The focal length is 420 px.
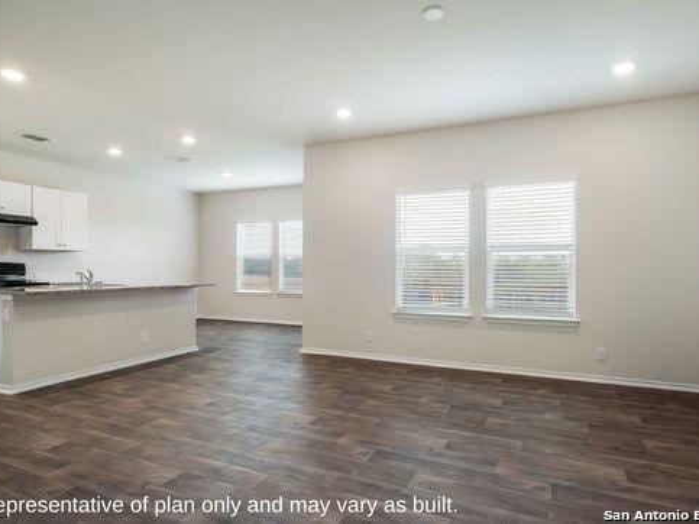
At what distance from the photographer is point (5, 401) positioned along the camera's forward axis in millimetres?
3907

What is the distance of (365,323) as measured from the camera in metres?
5.54

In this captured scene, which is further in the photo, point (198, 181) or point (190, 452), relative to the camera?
point (198, 181)

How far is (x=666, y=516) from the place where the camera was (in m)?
2.01

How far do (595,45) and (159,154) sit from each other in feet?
19.1

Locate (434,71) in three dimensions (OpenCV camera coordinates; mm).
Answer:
(750, -1654, 3654)

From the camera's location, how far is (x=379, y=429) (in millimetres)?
3177

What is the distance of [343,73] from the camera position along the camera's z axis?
12.2 ft

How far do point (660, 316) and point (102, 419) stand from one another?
514 centimetres

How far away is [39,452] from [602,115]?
5598 millimetres

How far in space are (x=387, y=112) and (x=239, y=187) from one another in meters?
5.23

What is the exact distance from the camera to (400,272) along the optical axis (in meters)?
5.37

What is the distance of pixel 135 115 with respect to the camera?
16.0 ft

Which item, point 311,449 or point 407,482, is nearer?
point 407,482

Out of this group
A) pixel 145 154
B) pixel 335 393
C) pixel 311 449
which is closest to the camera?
pixel 311 449

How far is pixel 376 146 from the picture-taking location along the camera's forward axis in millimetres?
5488

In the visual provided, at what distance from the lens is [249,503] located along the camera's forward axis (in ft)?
7.30

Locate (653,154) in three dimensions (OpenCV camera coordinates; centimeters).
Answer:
(305, -108, 409)

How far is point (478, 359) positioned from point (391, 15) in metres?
3.67

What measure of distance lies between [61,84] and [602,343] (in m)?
5.87

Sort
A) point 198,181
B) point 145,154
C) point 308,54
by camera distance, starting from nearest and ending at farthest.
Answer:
1. point 308,54
2. point 145,154
3. point 198,181

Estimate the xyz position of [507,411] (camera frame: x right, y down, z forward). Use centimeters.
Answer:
(134, 126, 351)
